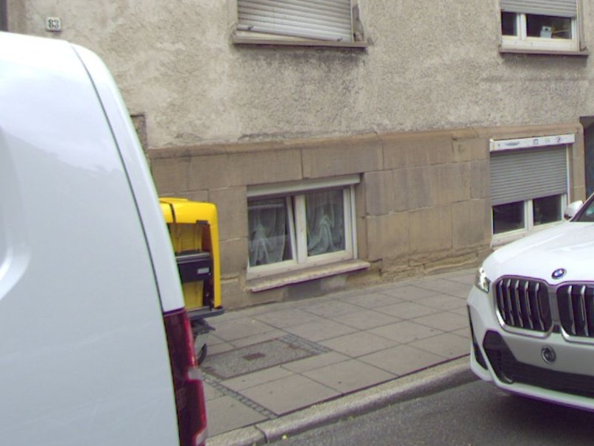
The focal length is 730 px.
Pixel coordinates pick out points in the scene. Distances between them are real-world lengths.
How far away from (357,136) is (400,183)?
761 mm

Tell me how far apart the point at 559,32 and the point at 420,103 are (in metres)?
3.48

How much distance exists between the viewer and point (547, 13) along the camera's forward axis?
10.9 metres

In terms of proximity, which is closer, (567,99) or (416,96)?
(416,96)

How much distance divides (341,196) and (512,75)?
2975mm

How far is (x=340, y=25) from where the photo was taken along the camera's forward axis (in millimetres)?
7629

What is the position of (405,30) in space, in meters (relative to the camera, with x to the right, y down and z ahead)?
(1.24, -2.08, 8.02)

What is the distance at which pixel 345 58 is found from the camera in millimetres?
7577

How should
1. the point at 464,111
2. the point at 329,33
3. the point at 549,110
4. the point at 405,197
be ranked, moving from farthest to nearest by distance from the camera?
the point at 549,110
the point at 464,111
the point at 405,197
the point at 329,33

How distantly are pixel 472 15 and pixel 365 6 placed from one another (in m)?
1.71

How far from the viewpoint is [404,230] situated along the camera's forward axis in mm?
8103

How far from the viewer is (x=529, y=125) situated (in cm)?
922

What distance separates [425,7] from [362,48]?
1097 mm

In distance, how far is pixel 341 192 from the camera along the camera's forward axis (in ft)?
26.3

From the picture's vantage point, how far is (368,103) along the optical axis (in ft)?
25.6

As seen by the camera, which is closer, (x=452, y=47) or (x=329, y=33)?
(x=329, y=33)

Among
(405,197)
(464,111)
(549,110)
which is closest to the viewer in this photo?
(405,197)

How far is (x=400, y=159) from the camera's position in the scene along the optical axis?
26.3 ft

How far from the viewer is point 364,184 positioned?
7.80 m

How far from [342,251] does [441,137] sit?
68.8 inches

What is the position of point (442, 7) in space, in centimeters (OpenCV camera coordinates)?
(172, -243, 830)

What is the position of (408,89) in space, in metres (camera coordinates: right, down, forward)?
(1.29, -1.45, 8.14)
